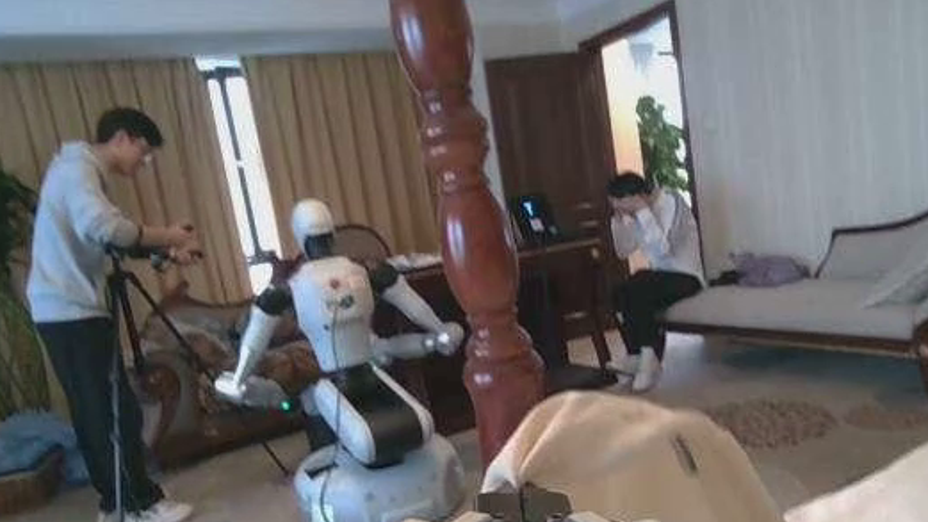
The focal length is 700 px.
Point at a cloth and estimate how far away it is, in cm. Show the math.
Location: (81, 221)
Opposite edges: (75, 319), (96, 158)
Size in the image = sqrt((96 - 75)**2 + (319 - 158)**2) = 162 px
True size ~ 60.1 cm
Depth = focal length * true size / size in the image = 700 * 60.1 / 162 = 259.7 cm
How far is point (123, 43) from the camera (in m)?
3.97
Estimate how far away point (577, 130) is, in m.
4.86
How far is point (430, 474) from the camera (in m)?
2.30
